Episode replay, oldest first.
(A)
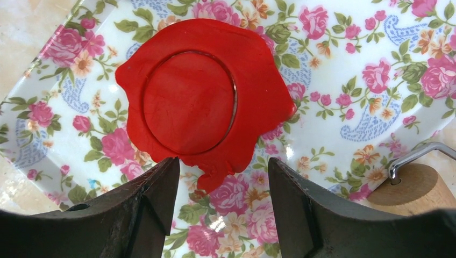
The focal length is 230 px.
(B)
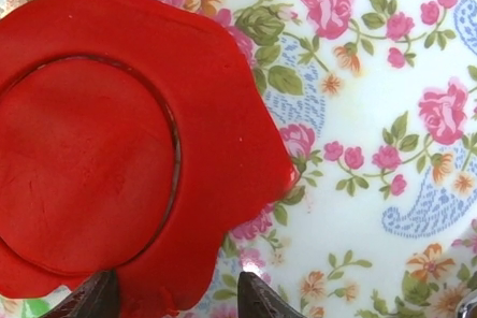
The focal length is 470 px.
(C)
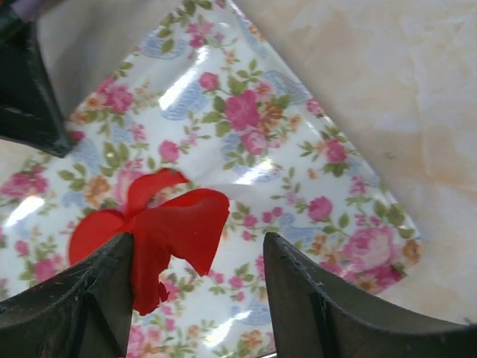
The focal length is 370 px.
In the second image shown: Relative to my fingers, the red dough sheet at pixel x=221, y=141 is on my right.
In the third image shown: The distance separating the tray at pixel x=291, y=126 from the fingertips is 12 cm.
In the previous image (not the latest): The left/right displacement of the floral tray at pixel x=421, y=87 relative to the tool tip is 8 cm right.
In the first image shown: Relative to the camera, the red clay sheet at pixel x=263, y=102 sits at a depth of 15 cm.
